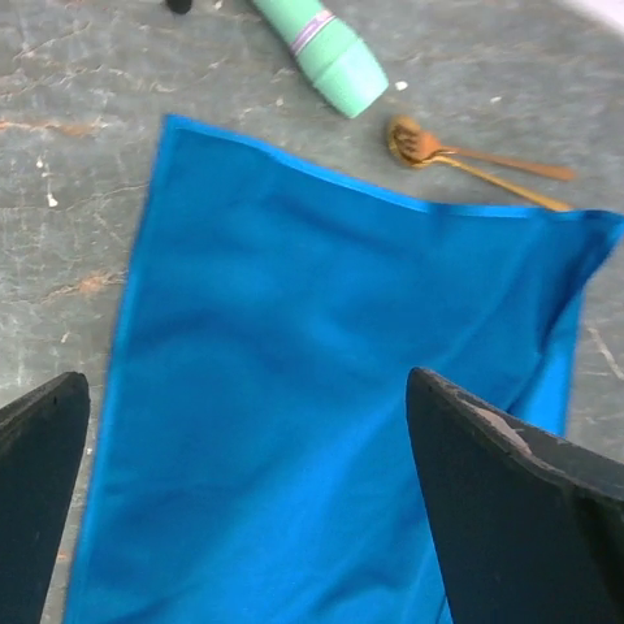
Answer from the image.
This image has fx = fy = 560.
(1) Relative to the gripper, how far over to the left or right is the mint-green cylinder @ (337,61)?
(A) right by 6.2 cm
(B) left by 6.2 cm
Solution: A
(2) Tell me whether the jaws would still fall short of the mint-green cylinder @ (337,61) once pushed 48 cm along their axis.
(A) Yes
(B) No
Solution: B
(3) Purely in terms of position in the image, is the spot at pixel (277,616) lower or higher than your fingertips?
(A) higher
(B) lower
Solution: B
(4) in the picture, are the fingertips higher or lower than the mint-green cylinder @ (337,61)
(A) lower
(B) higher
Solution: A
